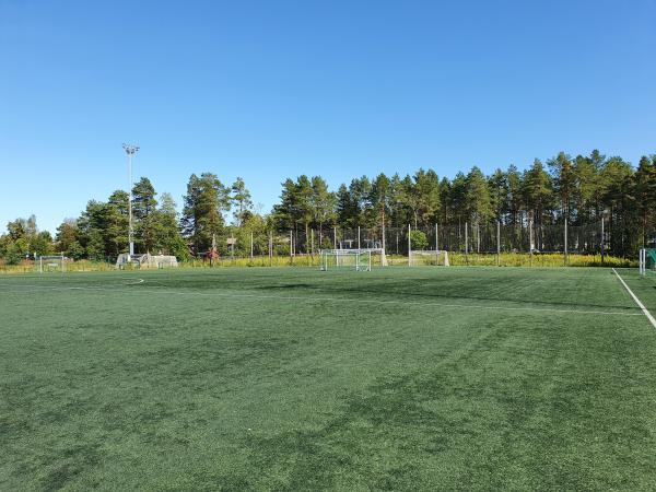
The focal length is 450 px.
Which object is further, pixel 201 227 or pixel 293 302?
pixel 201 227

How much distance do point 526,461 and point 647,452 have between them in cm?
67

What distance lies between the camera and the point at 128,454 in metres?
2.32

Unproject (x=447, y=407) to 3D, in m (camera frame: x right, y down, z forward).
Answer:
(0.78, 1.05, 2.94)

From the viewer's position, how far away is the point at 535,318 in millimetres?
6762

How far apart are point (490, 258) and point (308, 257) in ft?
45.3

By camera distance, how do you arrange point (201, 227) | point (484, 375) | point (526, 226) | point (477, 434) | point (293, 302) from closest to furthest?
1. point (477, 434)
2. point (484, 375)
3. point (293, 302)
4. point (526, 226)
5. point (201, 227)

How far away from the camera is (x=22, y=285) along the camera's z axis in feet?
52.7

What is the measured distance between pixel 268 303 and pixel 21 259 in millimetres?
39955

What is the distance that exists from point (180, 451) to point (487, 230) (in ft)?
110

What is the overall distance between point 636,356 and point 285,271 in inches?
831

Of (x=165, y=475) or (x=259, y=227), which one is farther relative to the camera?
(x=259, y=227)

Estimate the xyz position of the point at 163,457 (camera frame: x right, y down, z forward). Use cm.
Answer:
(-83, 107, 228)

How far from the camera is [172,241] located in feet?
149

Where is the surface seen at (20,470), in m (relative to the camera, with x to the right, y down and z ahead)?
(-1.48, 1.08, 2.17)

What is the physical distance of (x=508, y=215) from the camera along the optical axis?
74.9 meters

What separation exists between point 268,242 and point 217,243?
81.3ft

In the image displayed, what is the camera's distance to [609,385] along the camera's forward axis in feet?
11.2

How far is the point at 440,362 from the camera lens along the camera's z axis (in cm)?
412

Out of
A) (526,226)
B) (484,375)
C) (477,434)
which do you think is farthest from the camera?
(526,226)

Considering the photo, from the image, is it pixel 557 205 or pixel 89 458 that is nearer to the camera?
pixel 89 458

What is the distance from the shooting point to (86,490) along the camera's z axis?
198 cm

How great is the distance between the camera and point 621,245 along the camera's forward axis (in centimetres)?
2928
